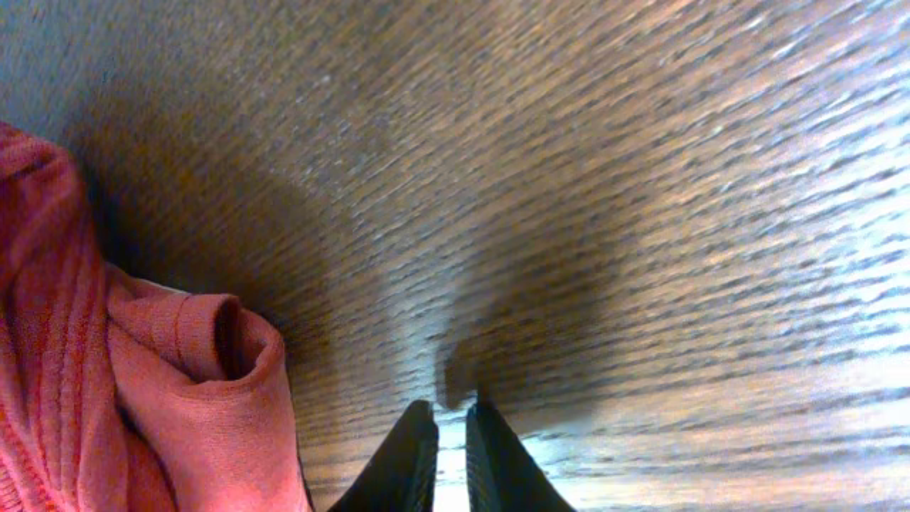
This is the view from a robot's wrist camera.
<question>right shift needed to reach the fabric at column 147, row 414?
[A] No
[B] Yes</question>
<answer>A</answer>
